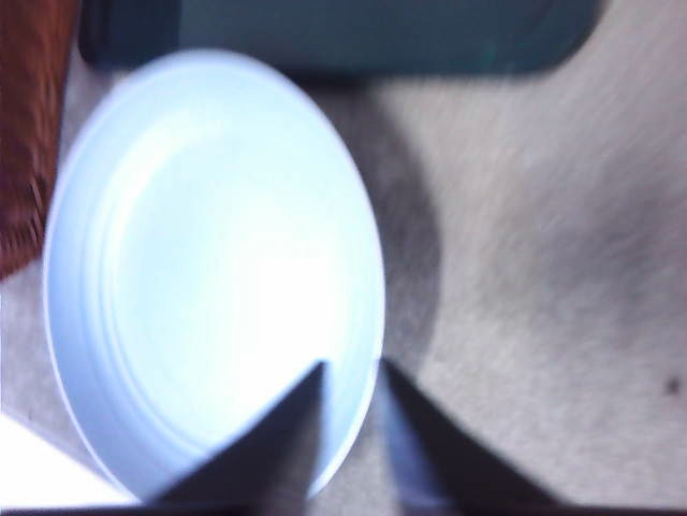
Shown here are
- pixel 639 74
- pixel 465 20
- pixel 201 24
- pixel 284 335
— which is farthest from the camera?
pixel 201 24

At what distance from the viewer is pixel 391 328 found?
188 millimetres

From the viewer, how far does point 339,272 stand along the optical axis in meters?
0.195

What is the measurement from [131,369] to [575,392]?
0.689 ft

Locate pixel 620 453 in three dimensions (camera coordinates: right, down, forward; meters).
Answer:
(0.082, 0.060, 0.150)

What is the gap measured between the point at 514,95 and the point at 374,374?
4.25 inches

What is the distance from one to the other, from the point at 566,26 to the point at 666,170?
53 mm

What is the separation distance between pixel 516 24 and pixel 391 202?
7.3cm

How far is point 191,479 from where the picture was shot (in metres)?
0.071

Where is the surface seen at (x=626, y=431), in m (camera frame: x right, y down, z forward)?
(0.084, 0.053, 0.149)

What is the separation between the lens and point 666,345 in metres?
0.144

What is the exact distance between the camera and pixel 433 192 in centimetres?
17.9

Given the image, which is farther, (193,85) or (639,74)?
(193,85)

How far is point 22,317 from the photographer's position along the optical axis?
31.4cm

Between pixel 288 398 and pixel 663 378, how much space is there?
11.5 centimetres

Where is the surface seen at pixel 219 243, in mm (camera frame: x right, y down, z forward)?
(-62, -6, 227)

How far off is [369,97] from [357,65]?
13mm

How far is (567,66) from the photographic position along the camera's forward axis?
158 mm

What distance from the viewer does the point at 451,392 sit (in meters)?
0.176

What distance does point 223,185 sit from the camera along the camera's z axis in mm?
225

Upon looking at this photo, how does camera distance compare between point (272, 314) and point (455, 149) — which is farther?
point (272, 314)

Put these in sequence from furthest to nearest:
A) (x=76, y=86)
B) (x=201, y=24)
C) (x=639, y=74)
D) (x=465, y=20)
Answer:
(x=76, y=86) → (x=201, y=24) → (x=465, y=20) → (x=639, y=74)

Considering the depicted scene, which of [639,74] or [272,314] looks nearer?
[639,74]
